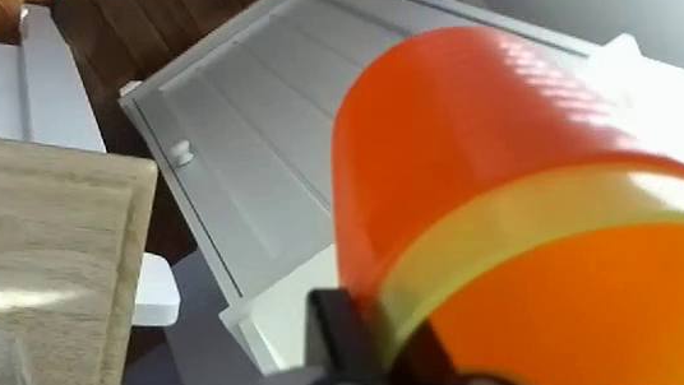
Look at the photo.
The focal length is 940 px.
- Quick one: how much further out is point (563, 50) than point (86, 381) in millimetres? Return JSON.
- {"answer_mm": 221}
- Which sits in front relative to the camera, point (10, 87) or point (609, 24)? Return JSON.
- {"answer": "point (10, 87)"}
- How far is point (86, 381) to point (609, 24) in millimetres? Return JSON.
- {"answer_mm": 802}
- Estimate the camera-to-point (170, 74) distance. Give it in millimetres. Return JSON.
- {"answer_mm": 1497}
